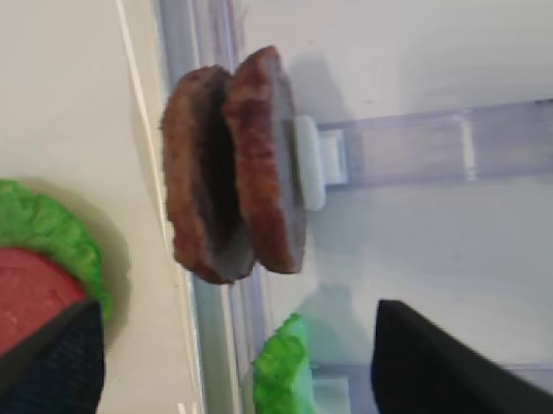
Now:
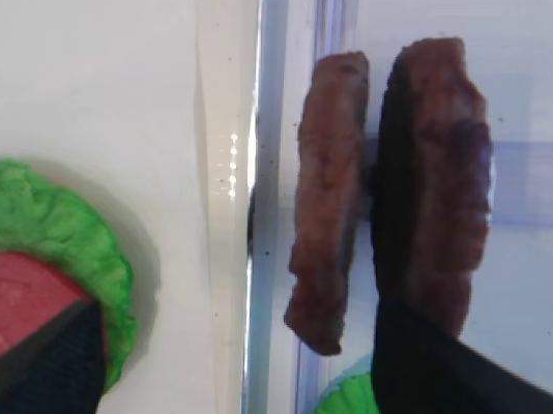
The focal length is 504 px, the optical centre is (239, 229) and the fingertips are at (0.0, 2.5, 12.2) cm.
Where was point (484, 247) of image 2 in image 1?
[277, 184]
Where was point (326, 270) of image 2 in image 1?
[185, 215]
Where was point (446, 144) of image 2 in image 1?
[240, 117]
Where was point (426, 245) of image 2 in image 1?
[242, 188]
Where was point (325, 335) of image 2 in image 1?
[200, 263]
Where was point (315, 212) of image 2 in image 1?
[171, 173]
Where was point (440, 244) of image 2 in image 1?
[249, 185]
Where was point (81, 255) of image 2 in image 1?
[61, 245]
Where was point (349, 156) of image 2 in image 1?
[185, 134]
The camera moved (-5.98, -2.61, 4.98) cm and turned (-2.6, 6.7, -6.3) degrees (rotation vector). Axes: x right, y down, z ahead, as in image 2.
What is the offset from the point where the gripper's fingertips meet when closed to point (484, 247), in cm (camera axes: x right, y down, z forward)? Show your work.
In image 1: (277, 184)
Lens distortion: small
With the camera's turn undone = (277, 184) rotated by (2.6, -6.7, 6.3) degrees = (224, 162)
Shift in x = 224 - 484 = -260 px
Pixels from centre = 224 - 239 = -15 px
Depth = (focal length * move right - pixels from centre * move ahead) / shift = (504 * (-5.98) - (-15) * 4.98) / (-260) = (-3013.92 - (-74.7)) / (-260) = -2939.22 / (-260) = 11.3 cm
Right of the camera = (x - centre x) * depth / focal length = (484 - 239) * 11.3 / 504 = 5.5 cm
Down from the camera = (y - centre y) * depth / focal length = (247 - 229) * 11.3 / 504 = 0.4 cm
From the fingertips = (right, down, depth) - fingertips = (5.5, 0.4, 11.3) - (0.0, 2.5, 12.2) = (5.5, -2.1, -0.9) cm
Between the fingers? no
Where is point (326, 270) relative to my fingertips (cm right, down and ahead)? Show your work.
In image 1: (185, 215)
Lens distortion: small
With the camera's turn undone = (185, 215) rotated by (2.6, -6.7, 6.3) degrees = (127, 182)
Shift in x = 127 - 326 = -199 px
Pixels from centre = 127 - 239 = -112 px
Depth = (focal length * move right - pixels from centre * move ahead) / shift = (504 * (-5.98) - (-112) * 4.98) / (-199) = (-3013.92 - (-557.76)) / (-199) = -2456.16 / (-199) = 12.3 cm
Right of the camera = (x - centre x) * depth / focal length = (326 - 239) * 12.3 / 504 = 2.1 cm
Down from the camera = (y - centre y) * depth / focal length = (270 - 229) * 12.3 / 504 = 1.0 cm
From the fingertips = (right, down, depth) - fingertips = (2.1, 1.0, 12.3) - (0.0, 2.5, 12.2) = (2.1, -1.5, 0.1) cm
Between the fingers? maybe
